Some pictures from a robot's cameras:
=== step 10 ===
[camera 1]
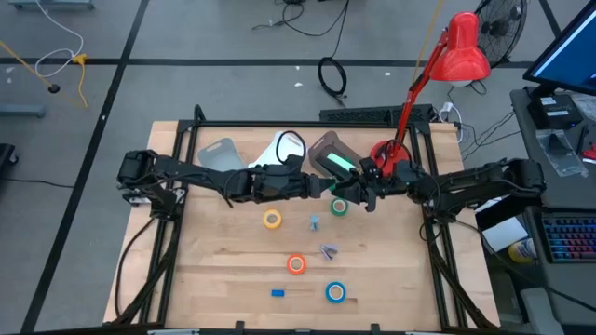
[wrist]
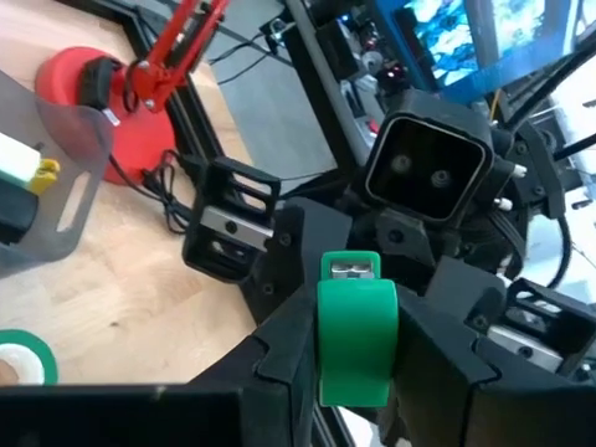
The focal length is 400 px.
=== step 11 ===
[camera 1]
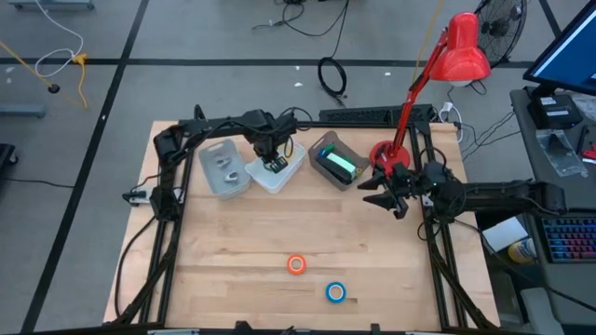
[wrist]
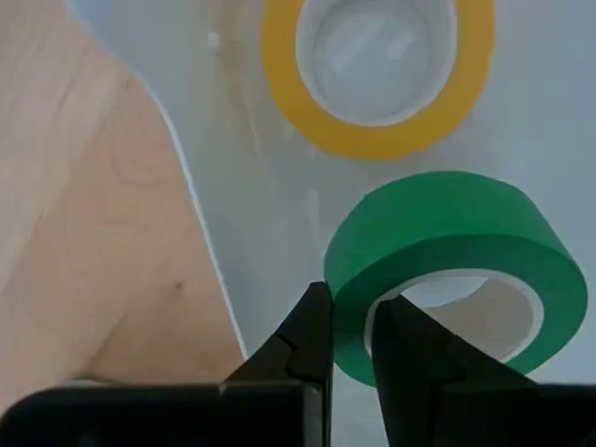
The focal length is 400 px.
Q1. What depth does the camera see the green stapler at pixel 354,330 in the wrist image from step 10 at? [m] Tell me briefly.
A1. Somewhere near 0.089 m.

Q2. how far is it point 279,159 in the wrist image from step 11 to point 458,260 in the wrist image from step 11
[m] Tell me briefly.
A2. Straight line: 0.072 m.

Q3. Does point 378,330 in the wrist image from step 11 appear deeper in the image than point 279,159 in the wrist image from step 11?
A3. Nope.

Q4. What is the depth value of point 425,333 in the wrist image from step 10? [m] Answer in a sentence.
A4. That's 0.074 m.

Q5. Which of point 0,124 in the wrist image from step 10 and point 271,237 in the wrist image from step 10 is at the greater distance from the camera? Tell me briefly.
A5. Probably point 0,124 in the wrist image from step 10.

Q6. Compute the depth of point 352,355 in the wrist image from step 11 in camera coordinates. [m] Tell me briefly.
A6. 0.101 m, roughly.

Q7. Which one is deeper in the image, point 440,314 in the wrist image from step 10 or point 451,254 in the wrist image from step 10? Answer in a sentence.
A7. It would be point 451,254 in the wrist image from step 10.

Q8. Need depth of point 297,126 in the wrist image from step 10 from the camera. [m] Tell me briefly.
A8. Approximately 3.112 m.

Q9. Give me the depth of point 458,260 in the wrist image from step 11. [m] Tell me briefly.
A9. 0.085 m, roughly.

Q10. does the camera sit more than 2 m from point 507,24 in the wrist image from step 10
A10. Nope.

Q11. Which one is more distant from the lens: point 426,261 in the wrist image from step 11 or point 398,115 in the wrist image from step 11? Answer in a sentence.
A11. It would be point 398,115 in the wrist image from step 11.

